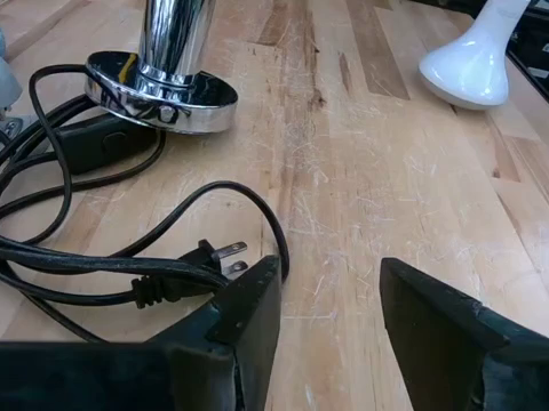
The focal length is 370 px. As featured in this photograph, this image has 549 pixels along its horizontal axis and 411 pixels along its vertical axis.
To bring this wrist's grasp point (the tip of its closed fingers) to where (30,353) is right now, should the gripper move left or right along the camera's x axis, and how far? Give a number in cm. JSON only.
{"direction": "left", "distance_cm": 3.7}

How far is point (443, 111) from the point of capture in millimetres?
358

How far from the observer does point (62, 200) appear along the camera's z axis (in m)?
0.201

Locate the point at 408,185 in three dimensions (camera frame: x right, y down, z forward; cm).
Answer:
(9.7, -1.4, 26.5)

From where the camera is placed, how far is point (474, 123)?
0.351 metres

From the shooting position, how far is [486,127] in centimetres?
35.2

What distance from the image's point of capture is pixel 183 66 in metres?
0.237

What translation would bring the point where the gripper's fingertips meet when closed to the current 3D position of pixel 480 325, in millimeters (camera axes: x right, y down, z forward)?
(22, 1, -46)

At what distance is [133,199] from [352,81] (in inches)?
9.92

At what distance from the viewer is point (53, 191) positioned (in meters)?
0.200

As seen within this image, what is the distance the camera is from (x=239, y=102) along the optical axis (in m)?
0.302

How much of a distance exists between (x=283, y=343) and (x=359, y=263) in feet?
0.220

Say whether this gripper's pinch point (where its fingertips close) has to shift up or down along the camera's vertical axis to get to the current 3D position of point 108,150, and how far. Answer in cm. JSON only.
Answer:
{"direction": "up", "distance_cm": 5.2}

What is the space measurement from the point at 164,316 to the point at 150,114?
0.386 ft

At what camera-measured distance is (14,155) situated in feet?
0.648

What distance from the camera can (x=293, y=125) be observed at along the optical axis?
0.961 feet

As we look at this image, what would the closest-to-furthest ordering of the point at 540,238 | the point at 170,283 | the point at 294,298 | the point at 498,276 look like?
the point at 170,283 < the point at 294,298 < the point at 498,276 < the point at 540,238

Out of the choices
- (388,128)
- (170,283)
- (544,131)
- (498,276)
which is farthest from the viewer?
(544,131)

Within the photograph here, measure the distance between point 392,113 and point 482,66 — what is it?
106 mm

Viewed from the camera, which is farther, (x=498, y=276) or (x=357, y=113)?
(x=357, y=113)

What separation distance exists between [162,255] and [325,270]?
0.085m

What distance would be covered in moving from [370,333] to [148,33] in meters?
0.213

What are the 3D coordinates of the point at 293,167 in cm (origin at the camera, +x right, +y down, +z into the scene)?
(1.3, -2.6, 25.6)

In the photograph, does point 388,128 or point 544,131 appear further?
point 544,131

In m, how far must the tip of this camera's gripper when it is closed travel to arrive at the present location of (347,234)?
0.115

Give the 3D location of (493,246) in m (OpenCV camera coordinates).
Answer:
(0.144, 0.027, 0.237)

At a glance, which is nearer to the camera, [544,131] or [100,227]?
[100,227]
